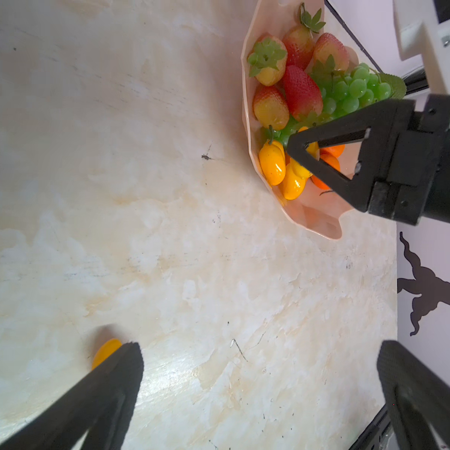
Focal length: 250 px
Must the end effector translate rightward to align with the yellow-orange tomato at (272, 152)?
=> yes
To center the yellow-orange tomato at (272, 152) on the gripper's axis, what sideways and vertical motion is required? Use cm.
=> Move 1.6 centimeters right and 2.9 centimeters up.
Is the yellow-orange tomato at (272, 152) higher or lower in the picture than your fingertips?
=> The yellow-orange tomato at (272, 152) is higher in the picture.
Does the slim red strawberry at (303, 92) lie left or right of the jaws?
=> Right, I think.
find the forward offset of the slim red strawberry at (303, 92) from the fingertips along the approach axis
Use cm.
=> Approximately 22.2 centimeters.
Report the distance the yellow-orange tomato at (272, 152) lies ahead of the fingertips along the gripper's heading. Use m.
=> Roughly 0.185 meters ahead of the tips.
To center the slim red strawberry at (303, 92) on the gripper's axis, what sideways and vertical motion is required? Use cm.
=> The gripper should go 4.8 centimeters right and 7.7 centimeters up.
